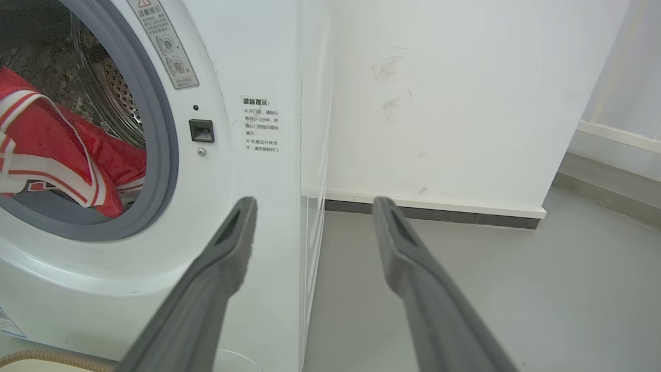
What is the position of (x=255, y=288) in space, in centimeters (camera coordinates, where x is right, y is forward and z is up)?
(-9.3, 35.2, -12.6)

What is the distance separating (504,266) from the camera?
32.12 inches

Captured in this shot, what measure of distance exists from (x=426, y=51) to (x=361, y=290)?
620 millimetres

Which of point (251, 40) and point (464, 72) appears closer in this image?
point (251, 40)

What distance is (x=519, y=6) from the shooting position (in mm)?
692

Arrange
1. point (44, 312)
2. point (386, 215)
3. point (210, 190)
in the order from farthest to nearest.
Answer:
point (44, 312) → point (210, 190) → point (386, 215)

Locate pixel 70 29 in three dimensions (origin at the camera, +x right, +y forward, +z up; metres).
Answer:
(-0.553, 0.566, 0.337)

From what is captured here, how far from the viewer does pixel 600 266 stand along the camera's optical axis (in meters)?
0.831

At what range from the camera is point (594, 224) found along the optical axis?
1.004 metres

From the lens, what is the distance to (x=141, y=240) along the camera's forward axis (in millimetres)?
358

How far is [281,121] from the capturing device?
9.74 inches

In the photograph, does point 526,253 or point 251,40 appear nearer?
point 251,40

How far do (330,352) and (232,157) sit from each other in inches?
18.85

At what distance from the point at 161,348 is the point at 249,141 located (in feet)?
0.714

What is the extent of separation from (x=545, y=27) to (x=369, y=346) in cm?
83.2

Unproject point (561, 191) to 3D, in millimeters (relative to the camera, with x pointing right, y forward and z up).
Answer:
(909, 1189, -22)

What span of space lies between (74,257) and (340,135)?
2.253ft

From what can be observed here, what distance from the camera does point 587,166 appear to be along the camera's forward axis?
125.6cm

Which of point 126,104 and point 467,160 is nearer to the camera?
point 126,104

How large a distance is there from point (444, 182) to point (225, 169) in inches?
30.39

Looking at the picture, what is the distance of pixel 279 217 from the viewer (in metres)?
0.297

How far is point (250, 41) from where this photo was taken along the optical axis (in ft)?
0.716

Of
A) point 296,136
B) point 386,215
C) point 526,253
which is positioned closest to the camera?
point 386,215
